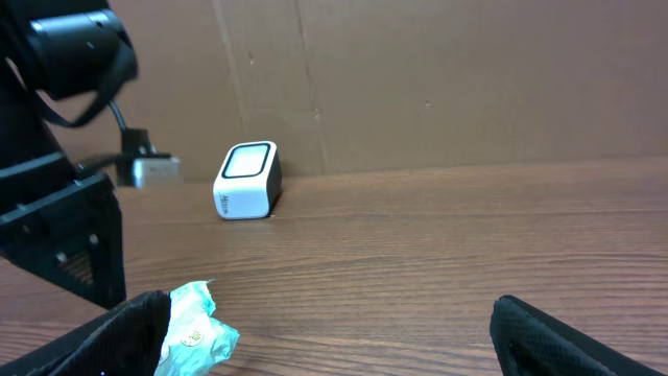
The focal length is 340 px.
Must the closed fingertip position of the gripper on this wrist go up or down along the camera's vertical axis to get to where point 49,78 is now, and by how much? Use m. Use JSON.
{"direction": "up", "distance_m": 0.105}

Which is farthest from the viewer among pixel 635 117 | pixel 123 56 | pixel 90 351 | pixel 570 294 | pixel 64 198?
pixel 635 117

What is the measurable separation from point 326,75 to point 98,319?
1.790ft

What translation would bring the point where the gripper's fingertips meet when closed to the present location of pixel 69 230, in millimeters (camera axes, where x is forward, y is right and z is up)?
(130, -175, 6)

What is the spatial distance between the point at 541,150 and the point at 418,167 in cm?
20.1

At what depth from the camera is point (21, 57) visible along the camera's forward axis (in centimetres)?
21.4

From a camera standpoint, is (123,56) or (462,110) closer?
(123,56)

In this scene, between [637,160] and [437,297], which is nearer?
[437,297]

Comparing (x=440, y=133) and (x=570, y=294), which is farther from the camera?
(x=440, y=133)

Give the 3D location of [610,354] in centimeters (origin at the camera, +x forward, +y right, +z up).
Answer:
(6.1, 5.1, -3.1)

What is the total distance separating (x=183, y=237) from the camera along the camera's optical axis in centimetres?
51.3

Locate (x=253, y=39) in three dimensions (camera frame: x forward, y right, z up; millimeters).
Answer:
(569, -131, 249)

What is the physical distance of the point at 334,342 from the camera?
0.304 meters

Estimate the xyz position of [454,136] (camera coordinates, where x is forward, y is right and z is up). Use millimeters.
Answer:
(575, 210, 86)

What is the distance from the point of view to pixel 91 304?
401mm

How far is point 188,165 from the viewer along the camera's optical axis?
0.713 metres

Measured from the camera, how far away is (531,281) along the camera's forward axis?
0.334m

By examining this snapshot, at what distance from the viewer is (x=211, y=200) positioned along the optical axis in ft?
2.057

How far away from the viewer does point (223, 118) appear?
0.647 m

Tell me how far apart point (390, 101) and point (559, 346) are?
53.6 centimetres

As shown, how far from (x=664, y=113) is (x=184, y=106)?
794 mm

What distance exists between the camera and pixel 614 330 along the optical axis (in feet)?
0.899

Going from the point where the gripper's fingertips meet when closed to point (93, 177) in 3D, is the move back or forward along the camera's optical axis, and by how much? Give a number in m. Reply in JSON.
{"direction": "forward", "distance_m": 0.141}

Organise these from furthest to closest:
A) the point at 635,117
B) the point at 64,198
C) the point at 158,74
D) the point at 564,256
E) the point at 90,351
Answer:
the point at 158,74, the point at 635,117, the point at 564,256, the point at 64,198, the point at 90,351

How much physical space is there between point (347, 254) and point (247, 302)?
129 millimetres

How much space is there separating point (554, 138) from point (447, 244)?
30.2 centimetres

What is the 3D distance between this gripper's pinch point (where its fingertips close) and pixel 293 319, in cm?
26.2
